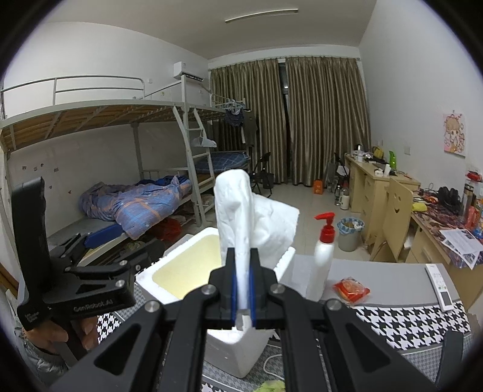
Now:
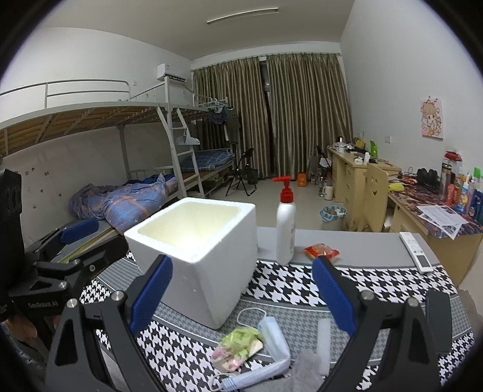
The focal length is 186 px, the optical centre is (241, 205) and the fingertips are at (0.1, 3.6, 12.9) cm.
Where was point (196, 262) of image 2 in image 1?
[235, 342]
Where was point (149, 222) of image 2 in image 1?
[166, 263]
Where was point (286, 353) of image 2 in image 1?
out of view
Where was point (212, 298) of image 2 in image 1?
[242, 356]
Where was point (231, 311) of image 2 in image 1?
[257, 359]
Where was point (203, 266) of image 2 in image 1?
[240, 343]
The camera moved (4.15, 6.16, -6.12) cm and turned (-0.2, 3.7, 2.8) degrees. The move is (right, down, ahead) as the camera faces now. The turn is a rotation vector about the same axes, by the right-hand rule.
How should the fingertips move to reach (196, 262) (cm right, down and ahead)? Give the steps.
In image 1: (235, 342)
Lens distortion: too large to triangulate
Estimated depth ≈ 19.6 cm
Right of the camera ≈ -5.0 cm
Down from the camera ≈ 6.3 cm
From the fingertips = (right, down, depth) - fingertips = (-5.0, 6.3, 19.6) - (0.1, 3.6, 12.9) = (-5.1, 2.7, 6.7) cm
Between the fingers? no
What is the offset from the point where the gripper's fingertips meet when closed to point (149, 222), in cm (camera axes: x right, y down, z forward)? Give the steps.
In image 1: (166, 263)
Lens distortion: too large to triangulate
Estimated depth ≈ 30.3 cm
Right of the camera ≈ -16.6 cm
Down from the camera ≈ 3.1 cm
From the fingertips = (right, down, depth) - fingertips = (-16.6, 3.1, 30.3) - (0.1, 3.6, 12.9) = (-16.7, -0.5, 17.4) cm
Between the fingers? no
